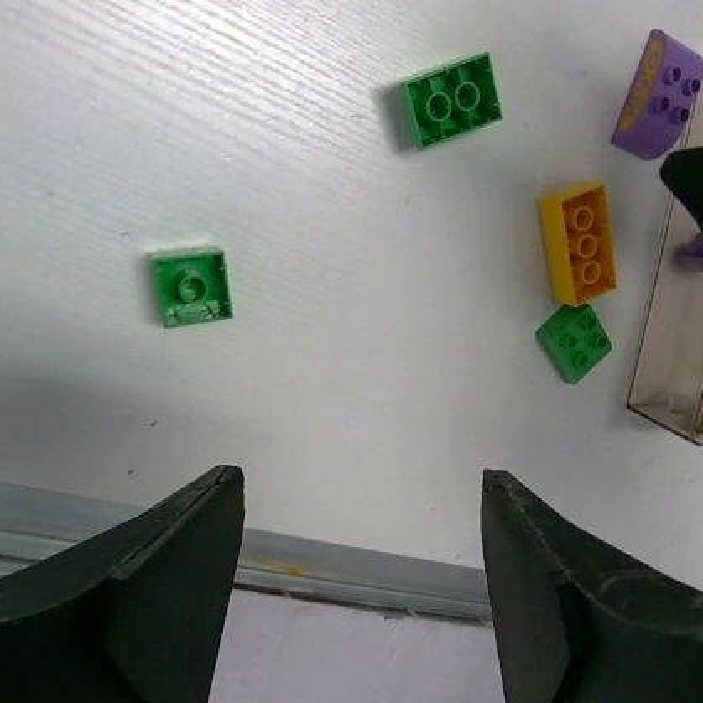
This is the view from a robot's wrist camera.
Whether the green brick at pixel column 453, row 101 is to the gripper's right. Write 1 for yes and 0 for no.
1

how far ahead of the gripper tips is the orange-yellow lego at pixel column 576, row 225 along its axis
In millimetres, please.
232 millimetres

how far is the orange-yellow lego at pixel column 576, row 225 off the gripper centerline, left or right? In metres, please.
right: 0.112 metres

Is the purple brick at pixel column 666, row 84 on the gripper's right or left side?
right

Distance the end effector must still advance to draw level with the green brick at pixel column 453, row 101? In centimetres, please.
23.6 centimetres

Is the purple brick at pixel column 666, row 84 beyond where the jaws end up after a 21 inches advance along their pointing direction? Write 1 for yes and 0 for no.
0

